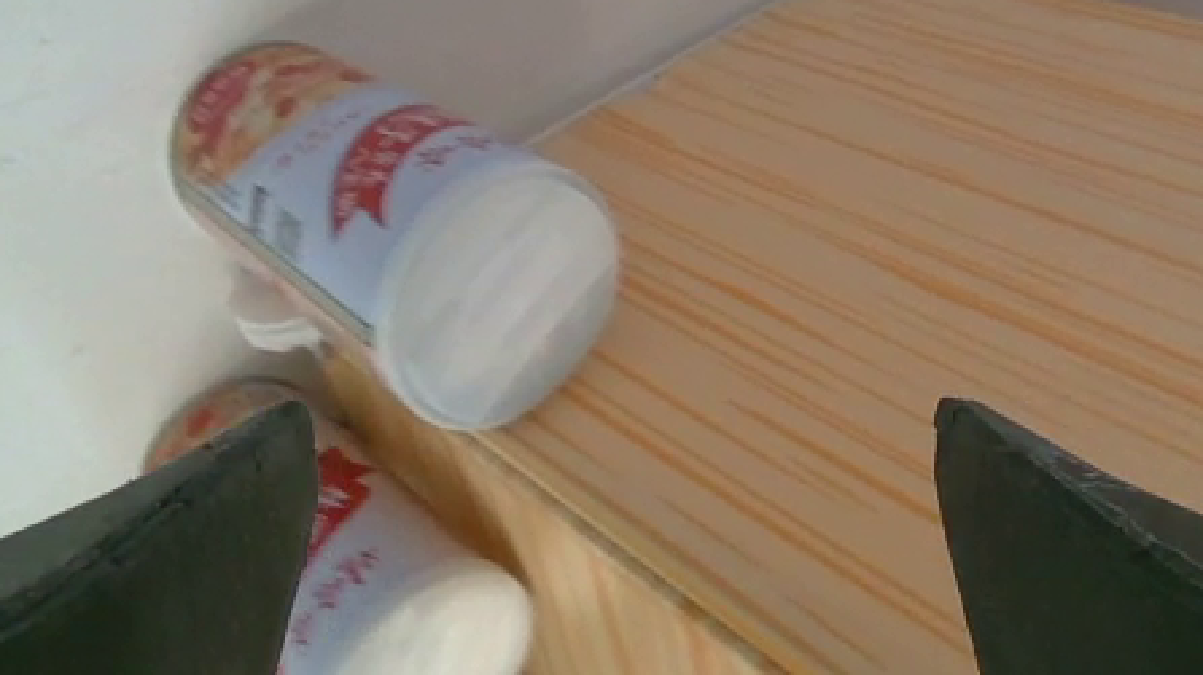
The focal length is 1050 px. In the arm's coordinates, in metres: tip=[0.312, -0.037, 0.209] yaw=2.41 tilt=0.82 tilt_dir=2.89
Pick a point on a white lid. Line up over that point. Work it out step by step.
White lid: pixel (501, 283)
Spot straight below the gripper: (104, 93)
Offset right in the image ≈ 0.038 m
Offset up in the image ≈ -0.025 m
Image right, in the arm's axes = (cos(yaw), sin(yaw)) = (cos(2.41), sin(2.41)) = (-0.744, 0.668)
Image up, in the arm's axes = (-sin(yaw), cos(yaw)) = (-0.668, -0.744)
Move = offset right · image right + offset up · image up = 0.038 · (-0.744, 0.668) + (-0.025) · (-0.668, -0.744) = (-0.012, 0.044) m
Target = tip + move = (0.312, -0.037) + (-0.012, 0.044) = (0.300, 0.007) m
Length of the move = √((-0.012)² + 0.044²) = 0.046 m
Lined up already (within 0.02 m)? 0.046 ≥ 0.02, so no
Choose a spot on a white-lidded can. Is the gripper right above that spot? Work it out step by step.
White-lidded can: pixel (429, 237)
Spot straight below the gripper: (104, 93)
Offset right in the image ≈ 0.023 m
Offset up in the image ≈ -0.009 m
Image right, in the arm's axes = (cos(yaw), sin(yaw)) = (cos(2.41), sin(2.41)) = (-0.744, 0.668)
Image up, in the arm's axes = (-sin(yaw), cos(yaw)) = (-0.668, -0.744)
Move = offset right · image right + offset up · image up = 0.023 · (-0.744, 0.668) + (-0.009) · (-0.668, -0.744) = (-0.011, 0.022) m
Target = tip + move = (0.312, -0.037) + (-0.011, 0.022) = (0.301, -0.015) m
Length of the move = √((-0.011)² + 0.022²) = 0.025 m
Lined up (within 0.02 m)? 0.025 ≥ 0.02, so no
